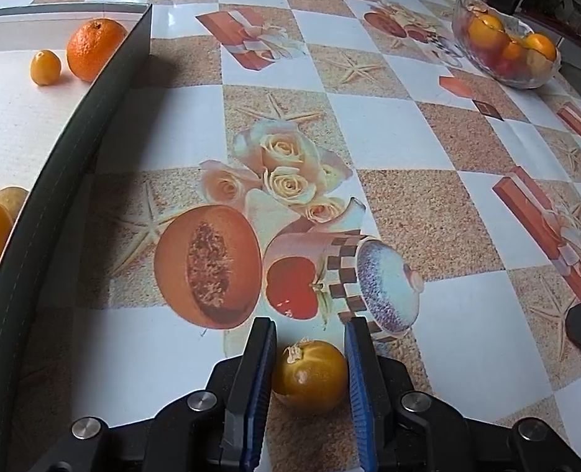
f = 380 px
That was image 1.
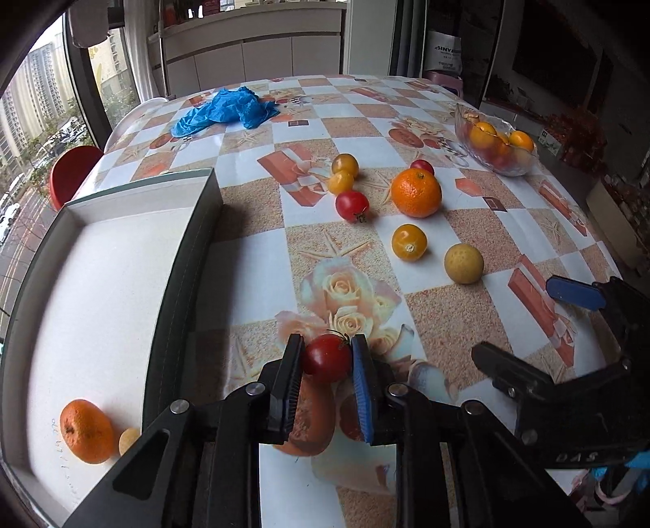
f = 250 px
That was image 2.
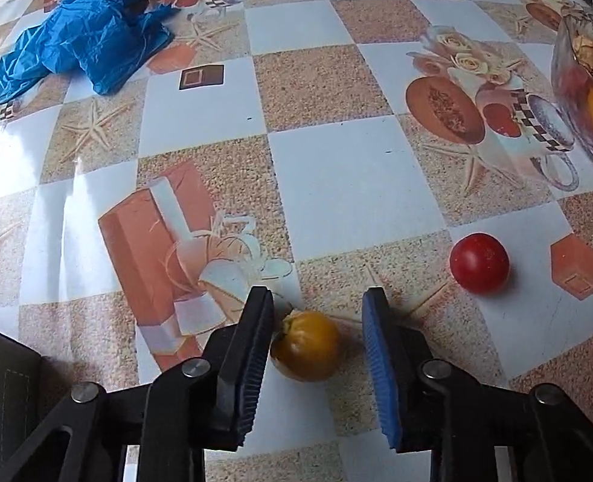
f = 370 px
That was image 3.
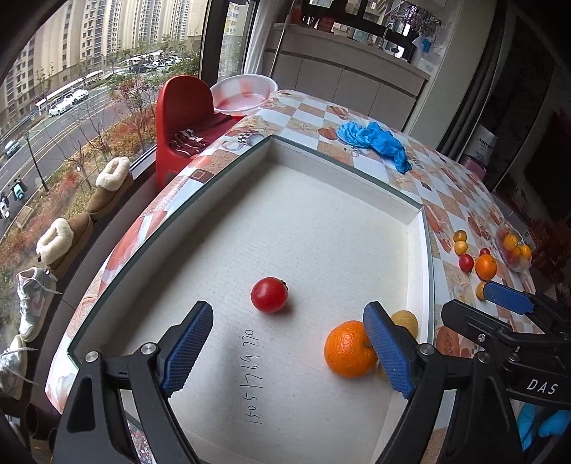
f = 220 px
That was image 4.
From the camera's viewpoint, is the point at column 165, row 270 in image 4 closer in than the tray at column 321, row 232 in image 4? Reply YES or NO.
YES
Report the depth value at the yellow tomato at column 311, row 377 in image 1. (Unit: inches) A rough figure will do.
In camera coordinates, the yellow tomato at column 311, row 377 in image 1 has a depth of 4 inches.
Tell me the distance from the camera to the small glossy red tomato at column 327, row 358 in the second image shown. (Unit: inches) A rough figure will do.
The small glossy red tomato at column 327, row 358 in the second image shown sits 4 inches from the camera.
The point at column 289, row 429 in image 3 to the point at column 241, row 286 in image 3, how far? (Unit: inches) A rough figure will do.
The point at column 241, row 286 in image 3 lies at a distance from the point at column 289, row 429 in image 3 of about 2 inches.
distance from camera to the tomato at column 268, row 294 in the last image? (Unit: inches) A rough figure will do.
From where the picture was taken, the tomato at column 268, row 294 in the last image is about 5 inches away.
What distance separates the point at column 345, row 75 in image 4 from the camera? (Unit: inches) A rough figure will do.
The point at column 345, row 75 in image 4 has a depth from the camera of 46 inches.
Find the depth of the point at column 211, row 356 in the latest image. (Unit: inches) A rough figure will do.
Looking through the camera, the point at column 211, row 356 in the latest image is about 5 inches away.
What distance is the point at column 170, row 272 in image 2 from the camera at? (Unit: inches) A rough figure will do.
The point at column 170, row 272 in image 2 appears at a camera distance of 4 inches.
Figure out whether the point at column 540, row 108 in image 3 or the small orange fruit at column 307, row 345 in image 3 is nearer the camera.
Out of the small orange fruit at column 307, row 345 in image 3 and the point at column 540, row 108 in image 3, closest to the camera is the small orange fruit at column 307, row 345 in image 3.
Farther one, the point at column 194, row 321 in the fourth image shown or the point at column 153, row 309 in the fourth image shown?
Comparing how far the point at column 194, row 321 in the fourth image shown and the point at column 153, row 309 in the fourth image shown are from the camera, the farther is the point at column 153, row 309 in the fourth image shown.
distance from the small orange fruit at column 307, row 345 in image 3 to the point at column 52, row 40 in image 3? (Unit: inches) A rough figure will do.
As the crow flies, the small orange fruit at column 307, row 345 in image 3 to the point at column 52, row 40 in image 3 is 10 inches.
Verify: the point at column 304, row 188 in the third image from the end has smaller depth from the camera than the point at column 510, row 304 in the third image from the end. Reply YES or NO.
NO
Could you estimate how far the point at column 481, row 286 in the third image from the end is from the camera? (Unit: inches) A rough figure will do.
The camera is separated from the point at column 481, row 286 in the third image from the end by 6 inches.
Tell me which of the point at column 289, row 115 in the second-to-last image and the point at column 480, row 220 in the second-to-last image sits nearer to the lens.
Out of the point at column 289, row 115 in the second-to-last image and the point at column 480, row 220 in the second-to-last image, closest to the camera is the point at column 480, row 220 in the second-to-last image.
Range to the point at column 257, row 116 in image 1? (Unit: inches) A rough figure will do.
The point at column 257, row 116 in image 1 lies at roughly 8 inches from the camera.
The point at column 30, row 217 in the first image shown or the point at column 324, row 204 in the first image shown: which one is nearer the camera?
Of the point at column 30, row 217 in the first image shown and the point at column 324, row 204 in the first image shown, the camera is closer to the point at column 30, row 217 in the first image shown.
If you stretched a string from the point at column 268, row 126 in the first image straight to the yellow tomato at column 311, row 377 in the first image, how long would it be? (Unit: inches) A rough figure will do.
The direct distance between the point at column 268, row 126 in the first image and the yellow tomato at column 311, row 377 in the first image works out to 5 inches.
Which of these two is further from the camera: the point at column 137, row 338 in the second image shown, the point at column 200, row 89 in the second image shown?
Of the point at column 137, row 338 in the second image shown and the point at column 200, row 89 in the second image shown, the camera is farther from the point at column 200, row 89 in the second image shown.
